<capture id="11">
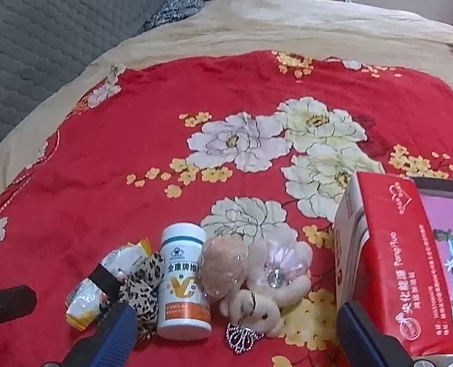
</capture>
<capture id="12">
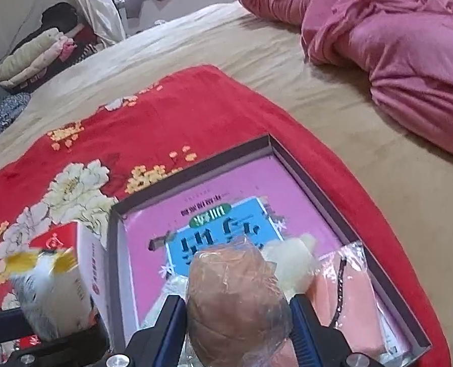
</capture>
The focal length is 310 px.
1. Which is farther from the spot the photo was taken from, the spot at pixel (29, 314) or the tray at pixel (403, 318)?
The tray at pixel (403, 318)
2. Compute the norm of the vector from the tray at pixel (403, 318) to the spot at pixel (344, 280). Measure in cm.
5.8 cm
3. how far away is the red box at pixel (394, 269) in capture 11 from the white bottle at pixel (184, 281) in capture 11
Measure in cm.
17.3 cm
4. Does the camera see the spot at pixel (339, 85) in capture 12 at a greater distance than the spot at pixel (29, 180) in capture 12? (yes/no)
No
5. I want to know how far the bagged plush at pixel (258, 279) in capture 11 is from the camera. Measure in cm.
26.2 cm
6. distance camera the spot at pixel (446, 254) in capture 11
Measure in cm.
27.9 cm
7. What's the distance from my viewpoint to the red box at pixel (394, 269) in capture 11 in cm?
19.3 cm
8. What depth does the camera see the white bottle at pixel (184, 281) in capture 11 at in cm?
26.0 cm
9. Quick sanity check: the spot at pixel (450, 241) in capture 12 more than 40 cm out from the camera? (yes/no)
No
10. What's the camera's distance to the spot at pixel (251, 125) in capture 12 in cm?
46.9 cm
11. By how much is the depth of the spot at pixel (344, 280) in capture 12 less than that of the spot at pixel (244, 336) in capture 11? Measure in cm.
4.3 cm
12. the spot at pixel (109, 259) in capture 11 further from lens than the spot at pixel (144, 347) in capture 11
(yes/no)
Yes
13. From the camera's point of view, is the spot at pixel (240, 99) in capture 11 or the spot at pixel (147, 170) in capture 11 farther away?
The spot at pixel (240, 99) in capture 11
